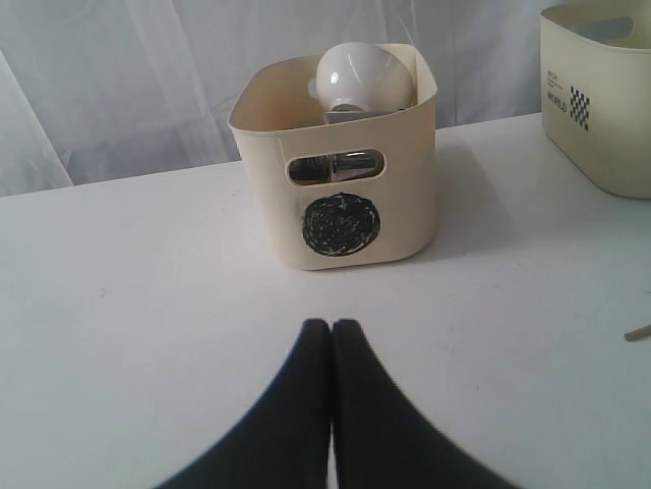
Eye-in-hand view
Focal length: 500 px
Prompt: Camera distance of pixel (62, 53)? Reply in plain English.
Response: Depth: 73.1 cm.

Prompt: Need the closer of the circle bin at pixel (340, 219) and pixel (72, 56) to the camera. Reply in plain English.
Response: The nearer one is the circle bin at pixel (340, 219).

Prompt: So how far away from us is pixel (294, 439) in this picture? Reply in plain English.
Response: Estimated at 7.0 cm.

